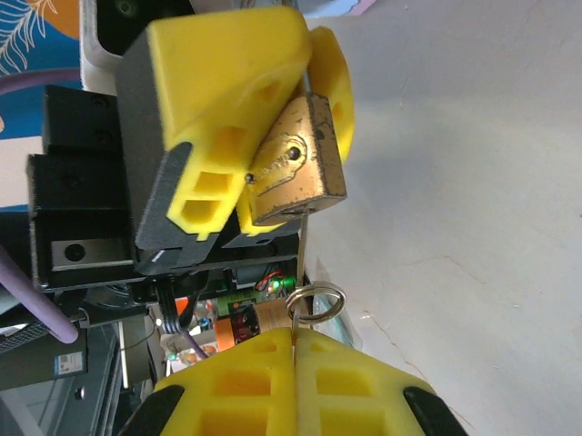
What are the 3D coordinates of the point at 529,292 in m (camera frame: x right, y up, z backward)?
(0.067, -0.021, -0.099)

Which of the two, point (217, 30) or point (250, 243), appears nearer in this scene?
point (217, 30)

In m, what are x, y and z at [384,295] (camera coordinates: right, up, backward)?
(0.051, -0.042, -0.194)

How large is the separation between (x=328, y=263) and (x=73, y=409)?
514.1 cm

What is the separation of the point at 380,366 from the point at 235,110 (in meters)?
0.062

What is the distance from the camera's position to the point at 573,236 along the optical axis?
8.4 centimetres

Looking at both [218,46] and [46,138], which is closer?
[218,46]

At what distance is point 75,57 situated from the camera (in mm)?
586

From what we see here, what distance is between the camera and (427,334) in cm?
15.6

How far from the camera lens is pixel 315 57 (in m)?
0.082

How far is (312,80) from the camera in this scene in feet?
0.274

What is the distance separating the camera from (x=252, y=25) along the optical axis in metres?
0.080

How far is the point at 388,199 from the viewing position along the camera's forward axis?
0.172 meters

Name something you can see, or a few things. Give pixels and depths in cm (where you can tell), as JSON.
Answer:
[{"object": "key", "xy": [302, 254]}, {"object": "padlock", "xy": [296, 168], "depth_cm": 8.3}]

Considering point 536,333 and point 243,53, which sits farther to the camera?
point 536,333

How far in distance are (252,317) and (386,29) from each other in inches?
10.74

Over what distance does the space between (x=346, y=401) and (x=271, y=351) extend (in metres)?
0.022

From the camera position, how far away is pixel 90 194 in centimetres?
11.9
